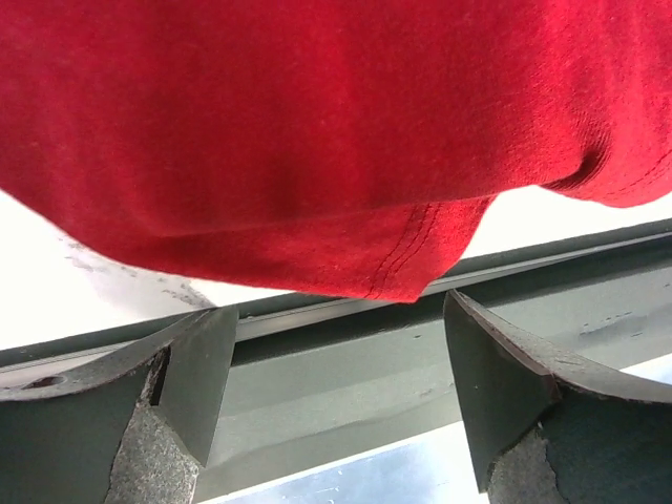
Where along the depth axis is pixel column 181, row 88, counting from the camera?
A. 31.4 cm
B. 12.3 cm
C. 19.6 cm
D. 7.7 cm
D.

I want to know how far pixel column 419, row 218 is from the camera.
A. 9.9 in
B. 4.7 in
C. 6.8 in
B.

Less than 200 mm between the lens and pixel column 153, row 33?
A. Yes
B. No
A.

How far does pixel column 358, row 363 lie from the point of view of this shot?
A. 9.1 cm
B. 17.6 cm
B.

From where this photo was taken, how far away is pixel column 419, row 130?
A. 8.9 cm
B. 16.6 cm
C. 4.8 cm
A.

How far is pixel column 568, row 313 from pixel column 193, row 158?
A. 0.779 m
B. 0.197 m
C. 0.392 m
B.

